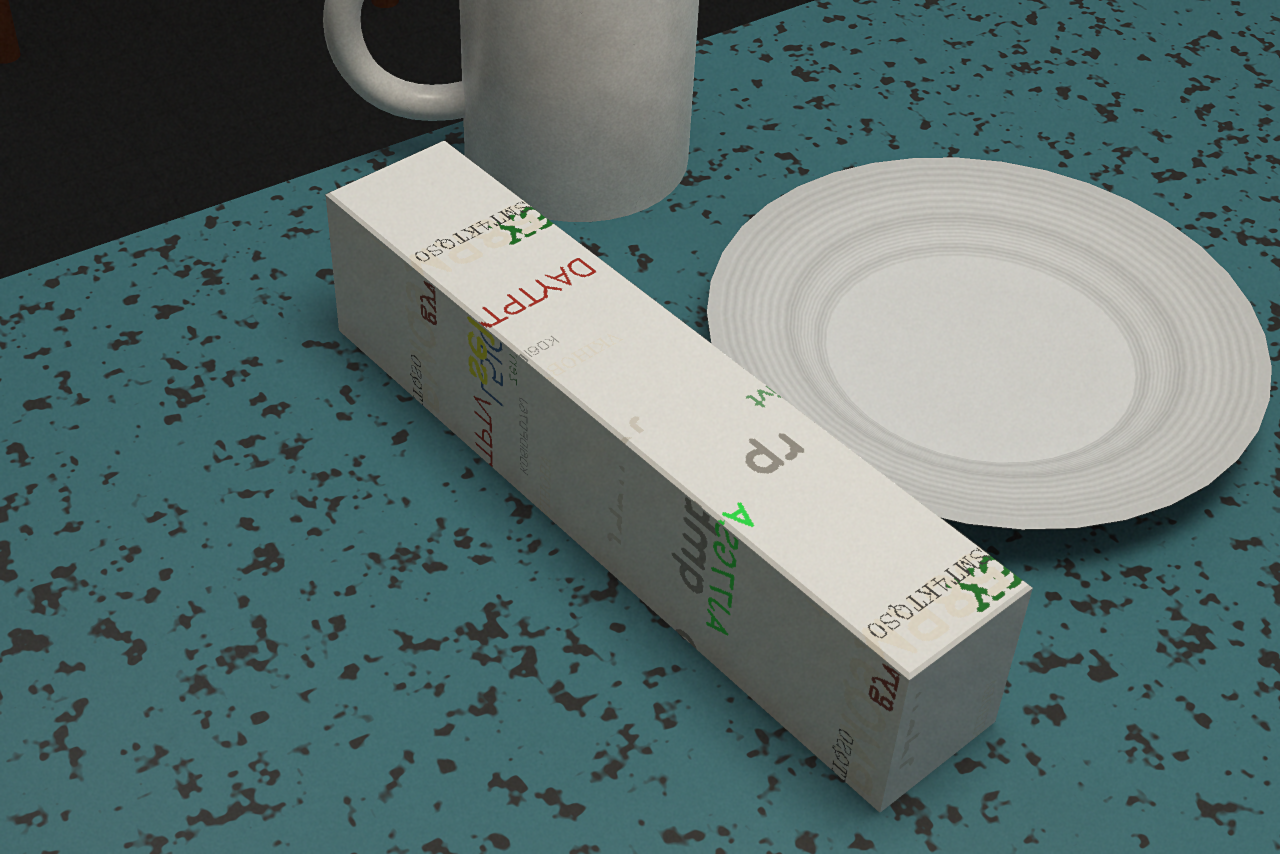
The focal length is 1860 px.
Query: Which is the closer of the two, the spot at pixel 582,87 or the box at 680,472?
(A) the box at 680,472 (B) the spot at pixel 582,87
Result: A
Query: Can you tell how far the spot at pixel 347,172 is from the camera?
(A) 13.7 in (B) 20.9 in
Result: B
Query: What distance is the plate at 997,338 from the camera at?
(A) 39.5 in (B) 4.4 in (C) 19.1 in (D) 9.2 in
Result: C
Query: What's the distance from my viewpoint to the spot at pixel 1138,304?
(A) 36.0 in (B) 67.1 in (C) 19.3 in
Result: C
